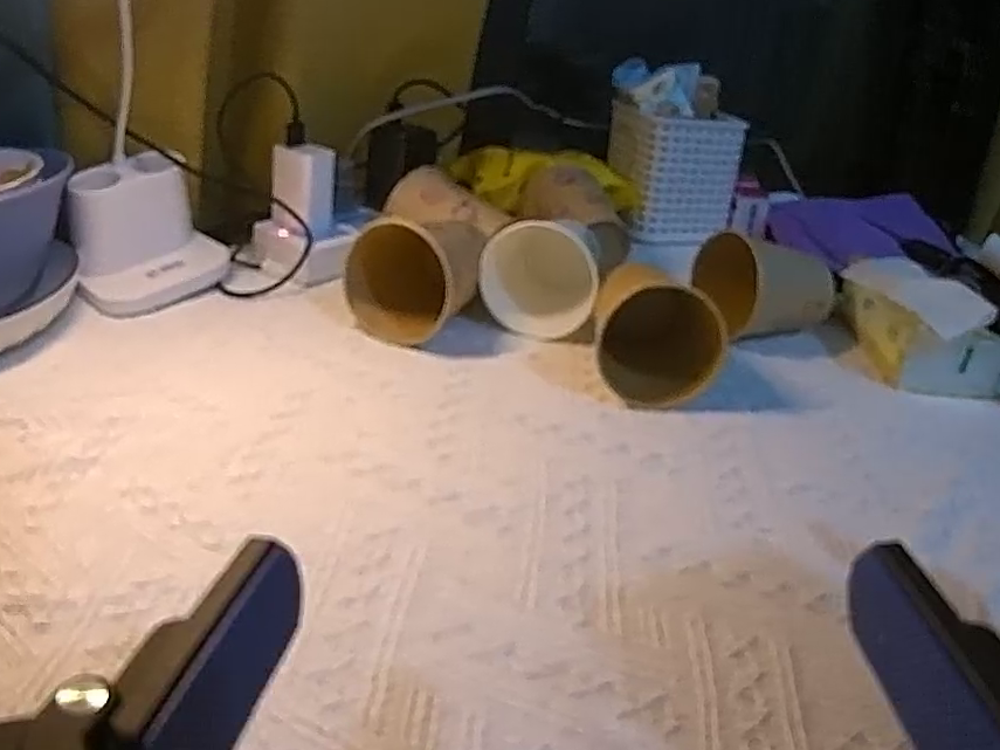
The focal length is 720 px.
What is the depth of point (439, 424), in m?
0.344
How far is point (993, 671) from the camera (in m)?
0.074
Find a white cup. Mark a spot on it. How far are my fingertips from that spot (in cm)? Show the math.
Where the fingertips would meet: pixel (567, 544), depth ≈ 13.1 cm
White cup: pixel (540, 279), depth ≈ 43.9 cm
Forward = object depth - fingertip depth = 43.9 - 13.1 = 30.8 cm
Right of the fingertips ≈ -1.7 cm
Down from the fingertips ≈ -8.3 cm
Total distance = √(forward² + right² + down²) = √(30.8² + (-1.7)² + (-8.3)²) = 31.9 cm
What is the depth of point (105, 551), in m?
0.223
